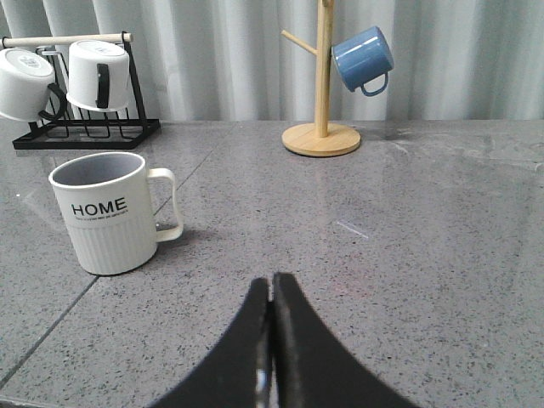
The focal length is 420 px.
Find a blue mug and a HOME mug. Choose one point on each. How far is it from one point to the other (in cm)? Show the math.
Blue mug: at (363, 59), depth ≈ 58.3 cm
HOME mug: at (100, 189), depth ≈ 35.2 cm
Offset across the image ≈ 32.7 cm
Depth offset = 58.3 − 35.2 = 23.1 cm
Distance = √(offset across the image² + depth offset²) = √(32.7² + 23.1²) = 40.0 cm
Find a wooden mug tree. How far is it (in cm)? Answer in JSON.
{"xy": [318, 139], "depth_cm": 66.8}
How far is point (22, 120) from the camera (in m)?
0.69
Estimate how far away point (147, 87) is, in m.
0.84
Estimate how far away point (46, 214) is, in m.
0.52
